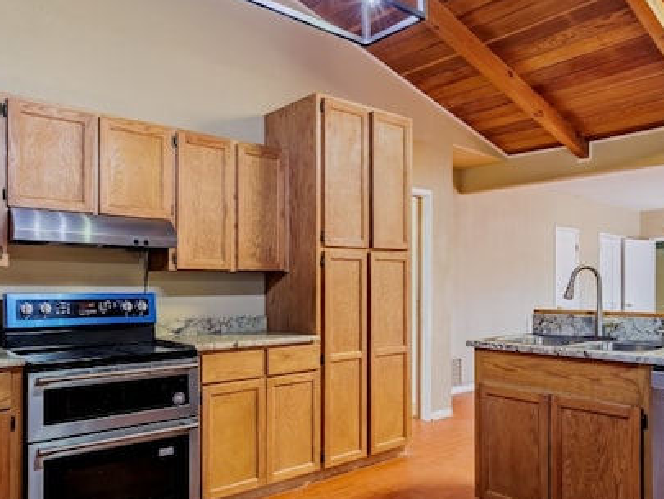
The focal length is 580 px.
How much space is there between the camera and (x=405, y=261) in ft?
13.4

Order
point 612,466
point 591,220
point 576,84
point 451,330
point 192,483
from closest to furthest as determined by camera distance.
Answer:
1. point 612,466
2. point 192,483
3. point 576,84
4. point 451,330
5. point 591,220

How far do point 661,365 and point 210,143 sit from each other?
2693mm

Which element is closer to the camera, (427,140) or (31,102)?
(31,102)

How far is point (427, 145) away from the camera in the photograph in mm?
5195

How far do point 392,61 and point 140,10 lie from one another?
2048 millimetres

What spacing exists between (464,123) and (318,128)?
2.28m

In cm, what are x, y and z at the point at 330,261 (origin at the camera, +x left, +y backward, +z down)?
(1, -368, 8)

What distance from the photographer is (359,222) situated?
385cm

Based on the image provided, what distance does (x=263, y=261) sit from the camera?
3.75 m

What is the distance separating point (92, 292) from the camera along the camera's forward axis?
10.8ft

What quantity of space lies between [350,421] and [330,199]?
4.75 ft

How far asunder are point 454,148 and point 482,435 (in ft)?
10.6

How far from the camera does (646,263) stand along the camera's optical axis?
8.73 meters

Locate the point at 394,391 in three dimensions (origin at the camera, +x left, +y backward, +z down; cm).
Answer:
(-44, -395, 100)

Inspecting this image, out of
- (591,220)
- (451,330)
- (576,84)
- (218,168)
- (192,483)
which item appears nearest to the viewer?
(192,483)

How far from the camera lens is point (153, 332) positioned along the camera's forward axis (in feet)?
11.3

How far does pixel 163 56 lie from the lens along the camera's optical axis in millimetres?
3771

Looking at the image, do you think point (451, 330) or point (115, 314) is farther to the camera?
point (451, 330)

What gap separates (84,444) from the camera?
2.64 meters

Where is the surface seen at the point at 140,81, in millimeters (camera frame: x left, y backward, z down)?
(1144, -3669, -998)

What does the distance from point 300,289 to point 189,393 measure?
3.38ft

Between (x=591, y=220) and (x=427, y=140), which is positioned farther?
(x=591, y=220)
